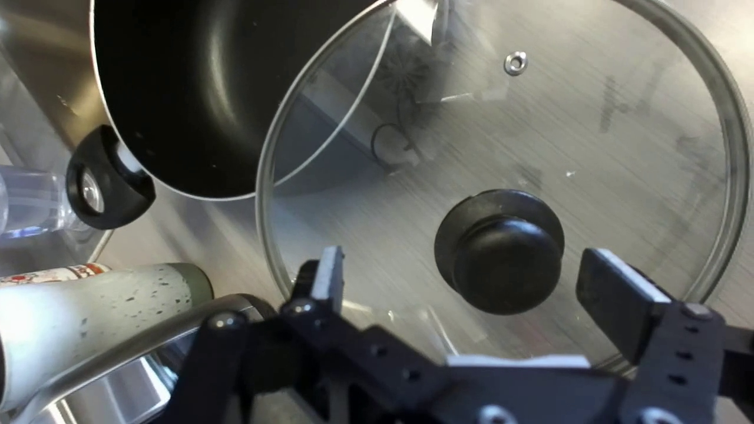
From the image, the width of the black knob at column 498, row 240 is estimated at 5.4 cm.
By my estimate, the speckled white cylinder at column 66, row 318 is 29.7 cm from the camera.
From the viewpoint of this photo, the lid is 29.9 cm away.
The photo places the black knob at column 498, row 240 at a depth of 17.9 cm.
